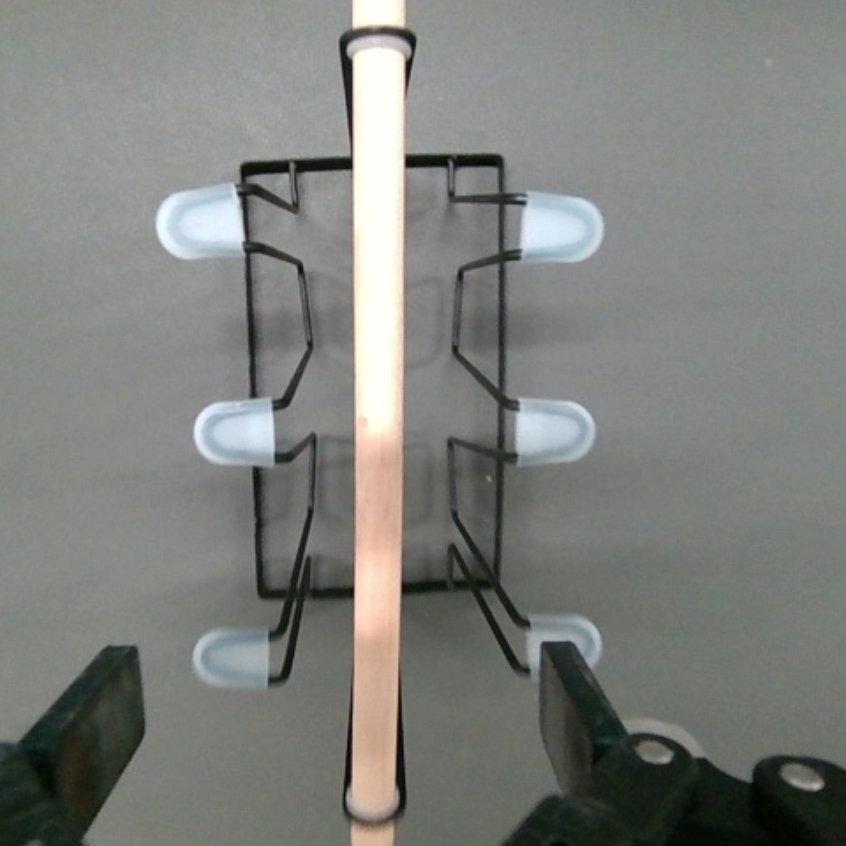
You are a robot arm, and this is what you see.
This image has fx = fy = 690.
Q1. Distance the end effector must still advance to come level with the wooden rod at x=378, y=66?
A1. 15 mm

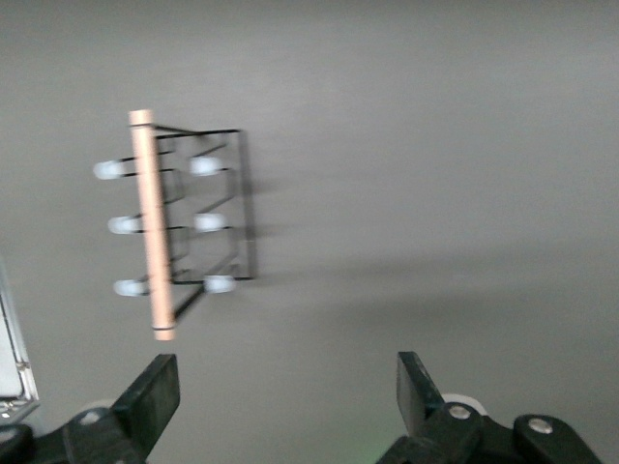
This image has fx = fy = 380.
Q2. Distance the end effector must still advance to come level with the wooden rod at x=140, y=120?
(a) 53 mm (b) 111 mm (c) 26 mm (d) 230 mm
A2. (d)

